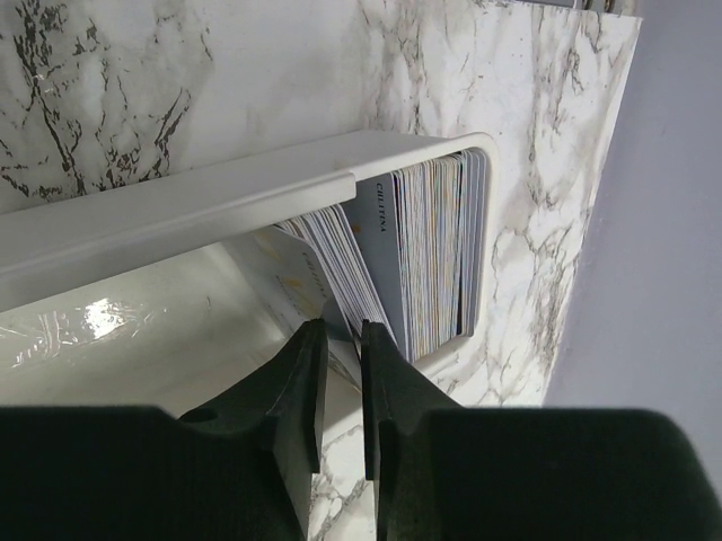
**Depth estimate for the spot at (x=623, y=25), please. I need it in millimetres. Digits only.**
294

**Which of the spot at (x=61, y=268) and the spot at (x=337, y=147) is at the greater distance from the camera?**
spot at (x=337, y=147)

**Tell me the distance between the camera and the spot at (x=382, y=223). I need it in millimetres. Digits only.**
148

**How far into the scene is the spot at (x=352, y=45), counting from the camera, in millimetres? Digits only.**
177

